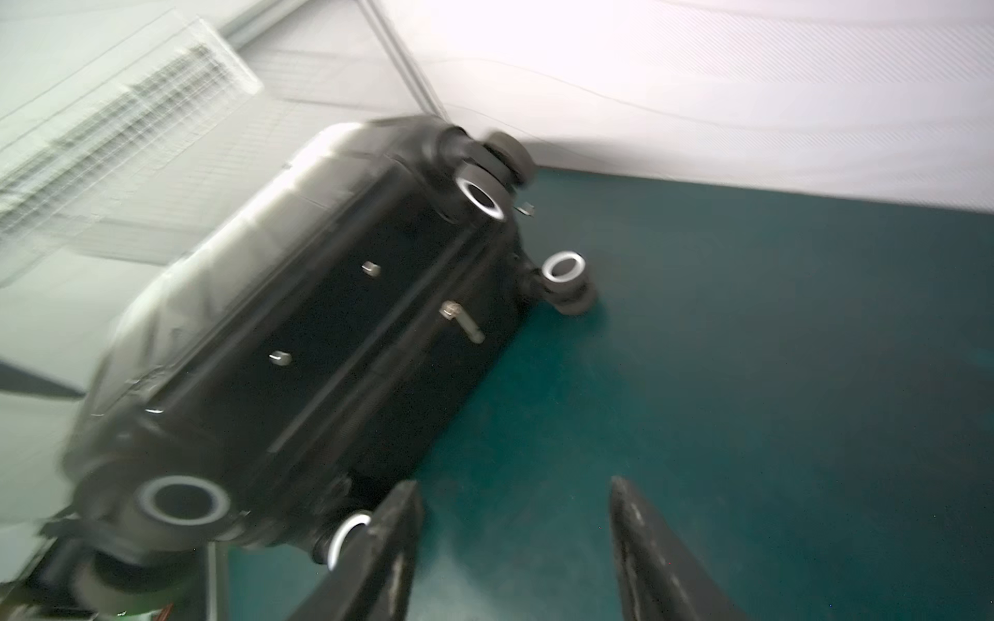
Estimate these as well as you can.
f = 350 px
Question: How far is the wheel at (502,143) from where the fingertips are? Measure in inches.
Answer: It's 12.1 inches.

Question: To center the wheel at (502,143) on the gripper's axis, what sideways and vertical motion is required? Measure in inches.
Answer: You'd move 0.1 inches left and 2.8 inches up.

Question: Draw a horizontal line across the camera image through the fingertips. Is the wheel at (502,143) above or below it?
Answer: In the camera image, the wheel at (502,143) is above the fingertips.

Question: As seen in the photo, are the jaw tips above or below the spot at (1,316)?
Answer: The jaw tips appear below the spot at (1,316) in the photo.

